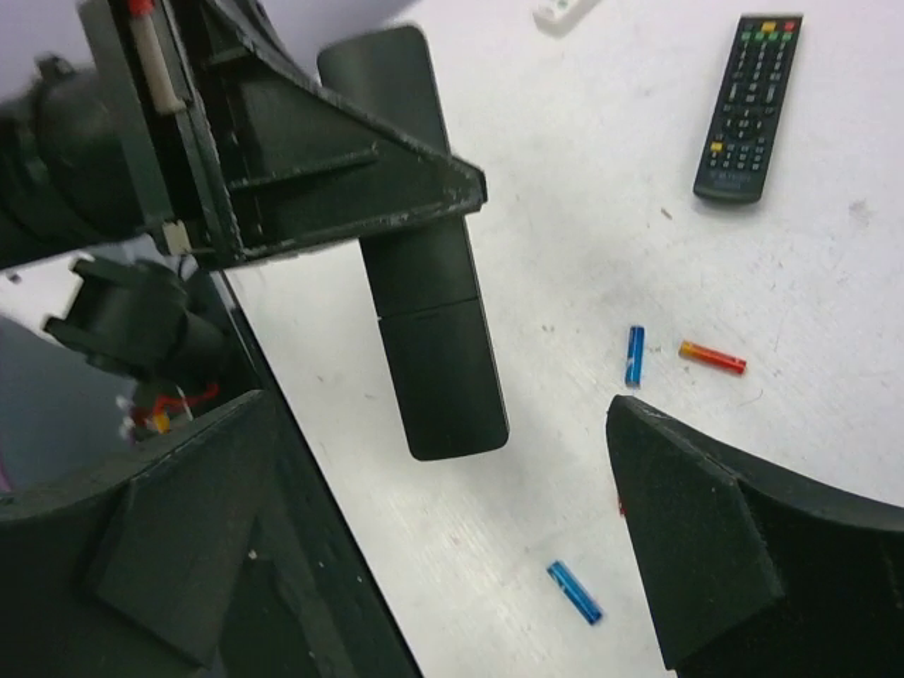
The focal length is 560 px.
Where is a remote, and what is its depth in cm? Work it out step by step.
Position in the image: (752, 95)
Edges: (717, 98), (779, 113)
Span in pixels = sqrt((779 - 717)**2 + (113 - 98)**2) = 64 px
Actual span ~ 4.6 cm
Depth = focal length * actual span / span in pixels = 560 * 4.6 / 64 = 40.2 cm
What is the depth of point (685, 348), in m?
0.388
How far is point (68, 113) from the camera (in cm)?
17.8
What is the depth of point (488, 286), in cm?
46.5
